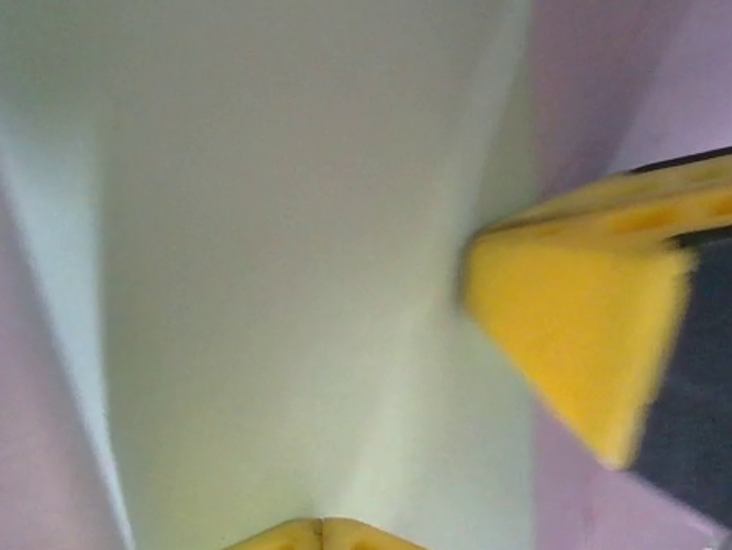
The surface at (x=481, y=116) is at a depth of 4.5 in.
The shallow trough at (x=278, y=214) is at a depth of 3.4 in.
The paper at (x=295, y=247) is at a depth of 3.6 in.
The surface at (x=211, y=391) is at a depth of 3.3 in.
The surface at (x=653, y=106) is at a depth of 6.5 in.
The surface at (x=706, y=336) is at a depth of 3.5 in.
Between the surface at (x=389, y=458) and the surface at (x=196, y=387), the one that lies farther from the camera is the surface at (x=389, y=458).
